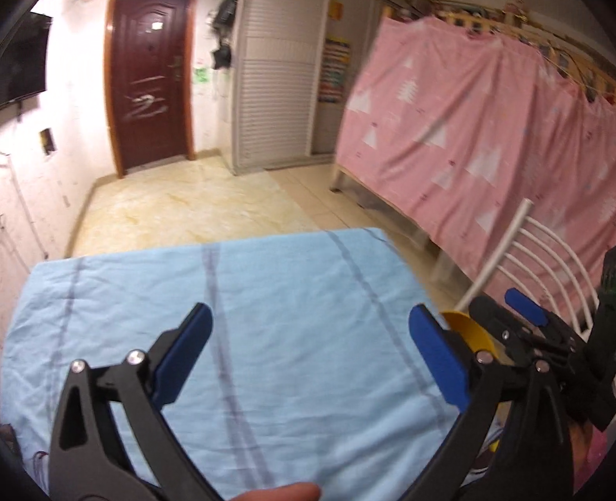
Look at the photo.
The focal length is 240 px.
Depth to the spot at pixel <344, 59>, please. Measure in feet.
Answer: Its depth is about 5.8 feet.
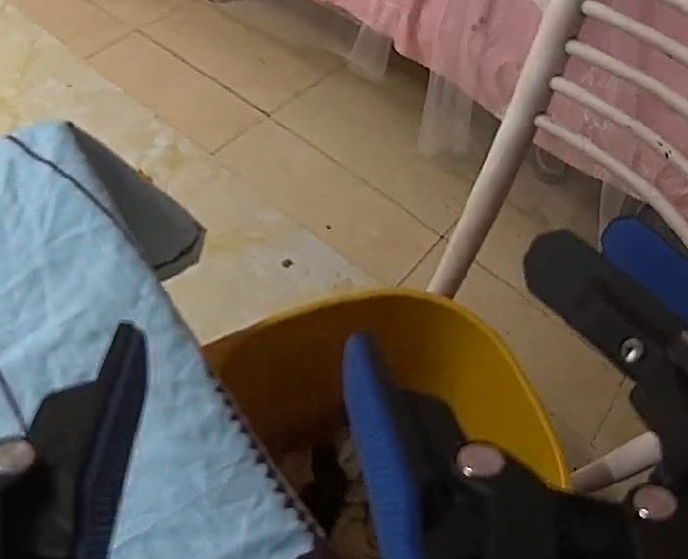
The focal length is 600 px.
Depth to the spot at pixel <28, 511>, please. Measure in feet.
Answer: Its depth is about 0.2 feet.
